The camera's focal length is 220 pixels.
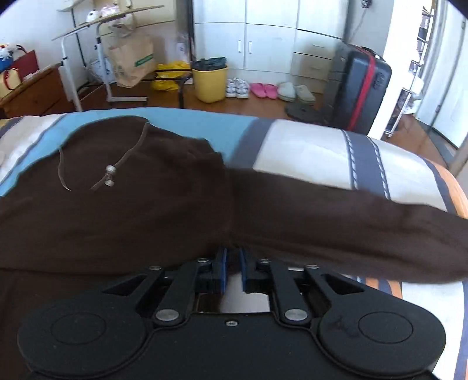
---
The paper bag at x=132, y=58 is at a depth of 41.6 inches.
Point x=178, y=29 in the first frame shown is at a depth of 47.8 inches.
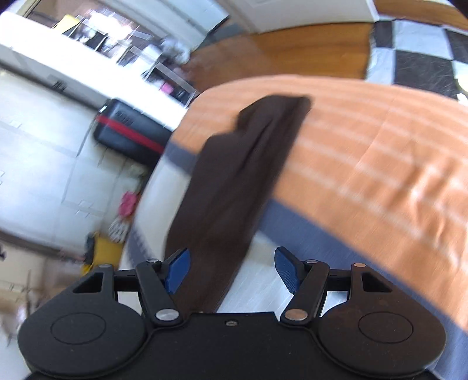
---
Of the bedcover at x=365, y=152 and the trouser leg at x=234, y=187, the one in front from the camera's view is the bedcover.
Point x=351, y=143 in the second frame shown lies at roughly 6.1 inches from the camera.
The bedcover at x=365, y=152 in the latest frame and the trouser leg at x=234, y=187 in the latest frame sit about 4.9 inches from each other.
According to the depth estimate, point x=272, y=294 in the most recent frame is 5.9 inches from the camera.
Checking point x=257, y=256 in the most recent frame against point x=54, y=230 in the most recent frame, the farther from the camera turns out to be point x=54, y=230 in the most recent frame.
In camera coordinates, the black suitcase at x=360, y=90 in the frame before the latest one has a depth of 27.4 inches.
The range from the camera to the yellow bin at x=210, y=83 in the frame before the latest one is 46.0 inches.
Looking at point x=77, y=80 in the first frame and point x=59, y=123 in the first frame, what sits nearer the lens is point x=59, y=123 in the first frame.
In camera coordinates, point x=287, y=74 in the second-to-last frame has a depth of 54.1 inches.
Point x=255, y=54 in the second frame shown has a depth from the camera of 43.7 inches.
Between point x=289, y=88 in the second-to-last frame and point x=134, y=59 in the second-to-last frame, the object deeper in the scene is point x=289, y=88 in the second-to-last frame.
